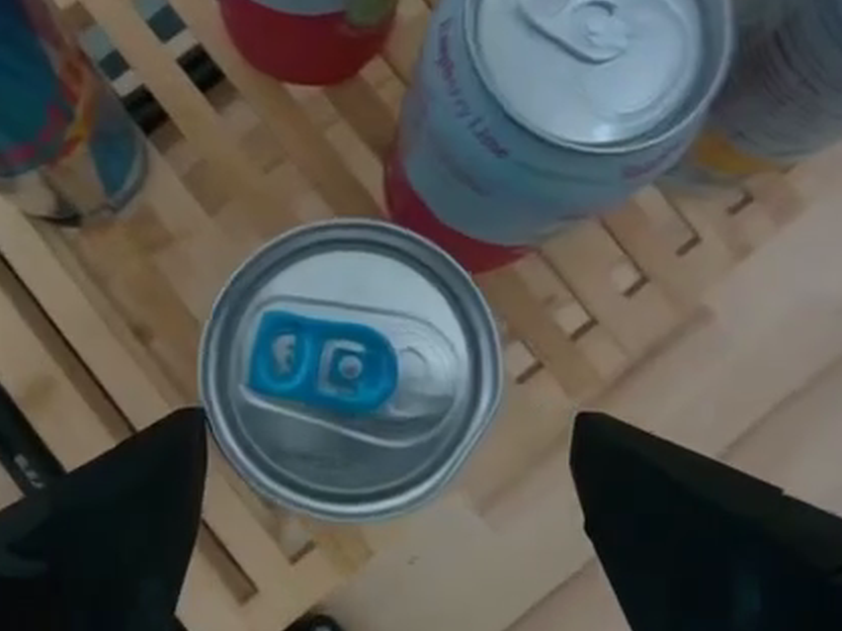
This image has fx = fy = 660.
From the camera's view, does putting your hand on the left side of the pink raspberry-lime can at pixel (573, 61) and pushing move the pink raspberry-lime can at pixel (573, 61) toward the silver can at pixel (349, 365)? no
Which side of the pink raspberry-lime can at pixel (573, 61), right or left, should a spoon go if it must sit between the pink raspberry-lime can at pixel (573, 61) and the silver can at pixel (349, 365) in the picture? left
